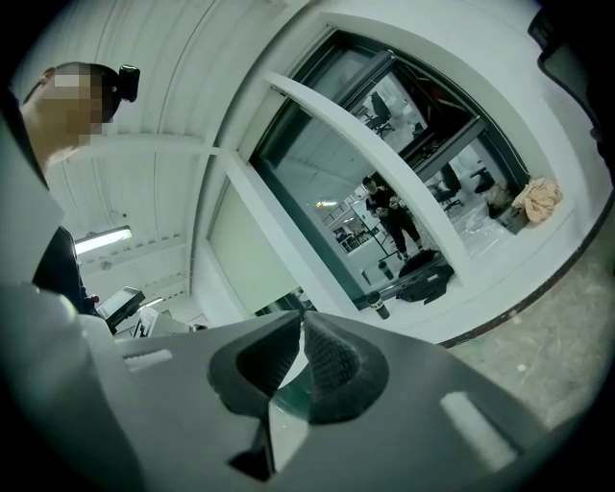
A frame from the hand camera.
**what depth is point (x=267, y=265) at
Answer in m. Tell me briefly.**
Depth: 1.55 meters.

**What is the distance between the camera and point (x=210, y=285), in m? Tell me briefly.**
2.54 meters, roughly.

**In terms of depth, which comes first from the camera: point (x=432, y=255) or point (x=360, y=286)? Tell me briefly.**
I'd say point (x=432, y=255).

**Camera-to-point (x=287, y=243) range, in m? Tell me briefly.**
Somewhere near 1.11 meters.

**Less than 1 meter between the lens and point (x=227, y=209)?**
No.

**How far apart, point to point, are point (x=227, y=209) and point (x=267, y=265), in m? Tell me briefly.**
Estimated: 0.95 meters.

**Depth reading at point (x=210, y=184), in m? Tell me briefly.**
Looks like 1.57 meters.

